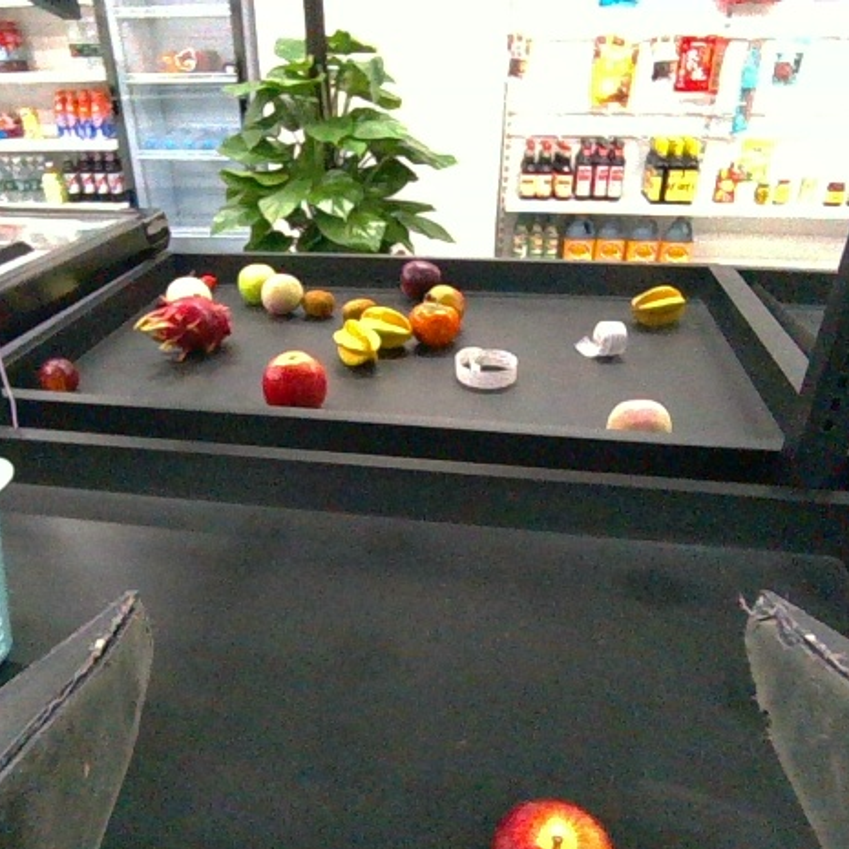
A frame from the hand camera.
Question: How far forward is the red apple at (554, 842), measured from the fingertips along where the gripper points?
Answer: 0.194 metres

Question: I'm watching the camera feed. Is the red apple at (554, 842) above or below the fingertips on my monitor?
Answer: below

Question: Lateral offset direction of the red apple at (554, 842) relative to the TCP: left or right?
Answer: right

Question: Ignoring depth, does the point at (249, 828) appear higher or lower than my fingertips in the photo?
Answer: lower

